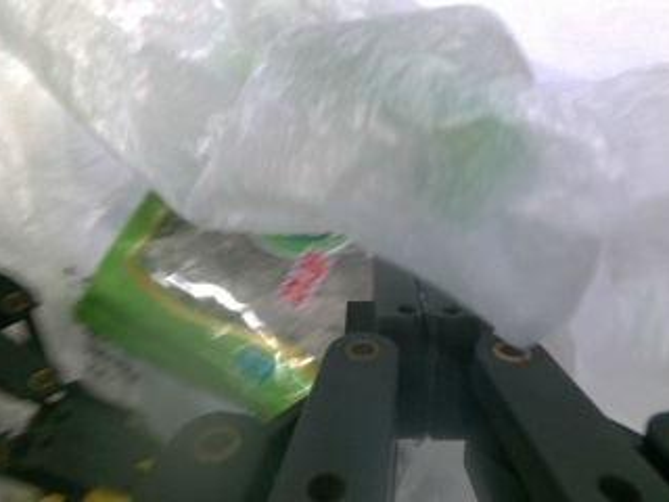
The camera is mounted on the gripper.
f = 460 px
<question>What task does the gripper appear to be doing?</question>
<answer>Handling a packet and plastic bag</answer>
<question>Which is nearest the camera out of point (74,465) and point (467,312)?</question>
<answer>point (467,312)</answer>
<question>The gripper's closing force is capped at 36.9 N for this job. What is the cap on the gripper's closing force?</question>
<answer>36.9 N</answer>
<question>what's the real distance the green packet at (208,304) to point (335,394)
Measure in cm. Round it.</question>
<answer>8</answer>
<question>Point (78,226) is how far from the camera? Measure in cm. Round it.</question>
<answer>20</answer>
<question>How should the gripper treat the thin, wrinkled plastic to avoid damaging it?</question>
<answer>Grip gently, avoid tearing it</answer>
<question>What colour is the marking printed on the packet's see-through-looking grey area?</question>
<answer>It is a red marking that looks like lettering.</answer>
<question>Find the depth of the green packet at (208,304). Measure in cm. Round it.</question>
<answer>13</answer>
